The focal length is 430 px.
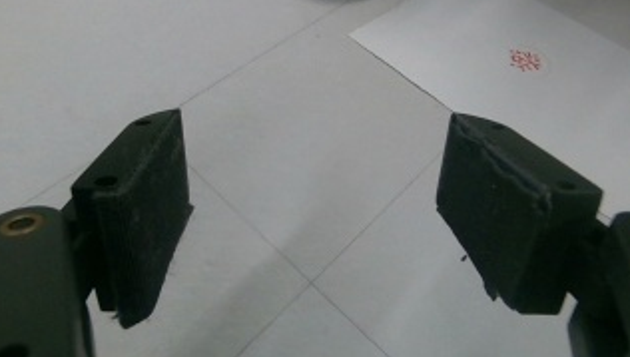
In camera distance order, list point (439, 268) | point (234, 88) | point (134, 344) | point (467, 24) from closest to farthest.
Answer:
point (134, 344) < point (439, 268) < point (234, 88) < point (467, 24)

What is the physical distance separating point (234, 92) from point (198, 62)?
0.025 m

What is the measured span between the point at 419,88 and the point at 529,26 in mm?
83

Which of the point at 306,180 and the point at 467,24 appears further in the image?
the point at 467,24

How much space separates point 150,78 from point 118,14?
0.049m

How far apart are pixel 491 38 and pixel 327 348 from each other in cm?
17.5

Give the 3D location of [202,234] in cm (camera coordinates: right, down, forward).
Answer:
(-3.9, 1.9, 14.7)

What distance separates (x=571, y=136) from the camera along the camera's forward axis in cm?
19.2

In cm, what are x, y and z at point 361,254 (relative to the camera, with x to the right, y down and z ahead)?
(1.6, 2.6, 15.0)

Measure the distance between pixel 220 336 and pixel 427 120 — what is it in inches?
4.77

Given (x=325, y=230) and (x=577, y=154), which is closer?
(x=325, y=230)

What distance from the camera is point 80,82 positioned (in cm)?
17.8

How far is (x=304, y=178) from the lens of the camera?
165 mm

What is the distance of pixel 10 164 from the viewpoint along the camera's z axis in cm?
15.2

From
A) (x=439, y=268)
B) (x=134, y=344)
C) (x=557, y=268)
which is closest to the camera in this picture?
(x=557, y=268)

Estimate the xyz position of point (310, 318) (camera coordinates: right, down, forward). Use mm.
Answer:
(-2, 44, 135)

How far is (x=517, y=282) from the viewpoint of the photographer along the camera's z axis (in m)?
0.076

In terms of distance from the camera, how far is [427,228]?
0.159 m

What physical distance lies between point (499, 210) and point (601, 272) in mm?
19

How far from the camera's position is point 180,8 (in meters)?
0.213

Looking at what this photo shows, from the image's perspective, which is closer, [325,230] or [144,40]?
[325,230]

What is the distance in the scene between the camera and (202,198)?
15.4 cm

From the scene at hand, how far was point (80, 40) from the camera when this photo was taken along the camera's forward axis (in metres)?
0.193
